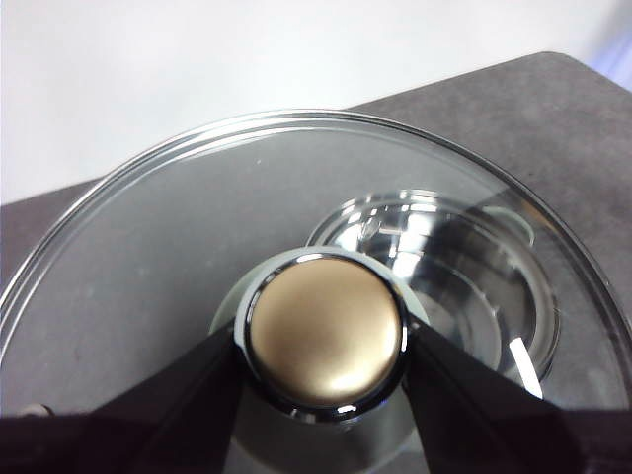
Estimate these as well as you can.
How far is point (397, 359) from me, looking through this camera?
Roughly 0.10 m from the viewpoint.
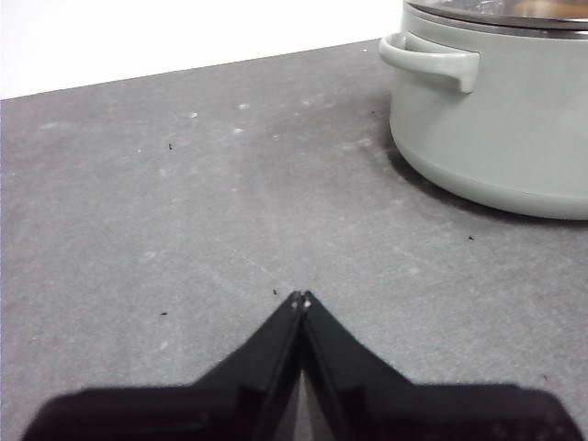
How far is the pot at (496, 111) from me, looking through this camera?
Roughly 0.27 m from the viewpoint.
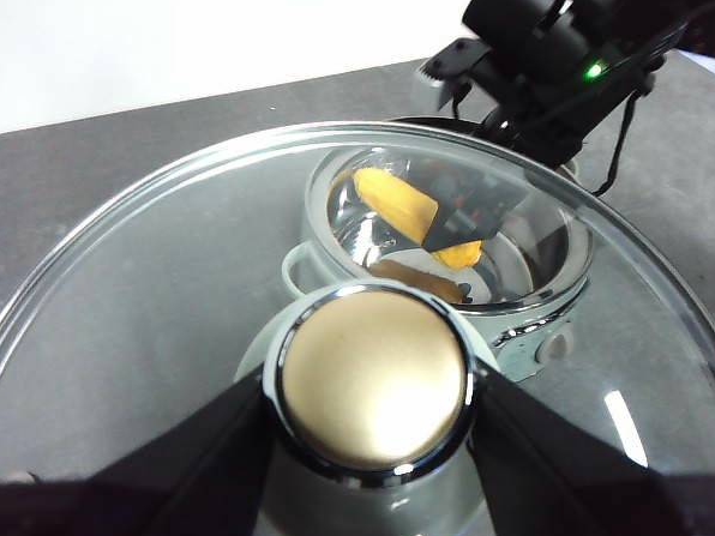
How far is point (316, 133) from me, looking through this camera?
Roughly 0.24 m from the viewpoint.
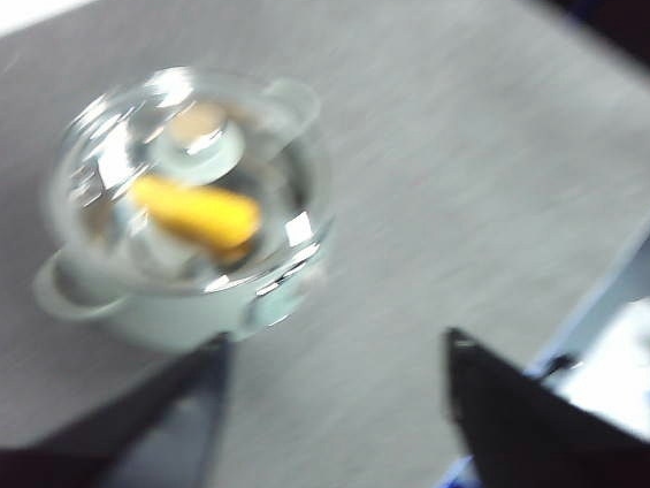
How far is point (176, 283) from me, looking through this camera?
Roughly 0.42 m from the viewpoint.
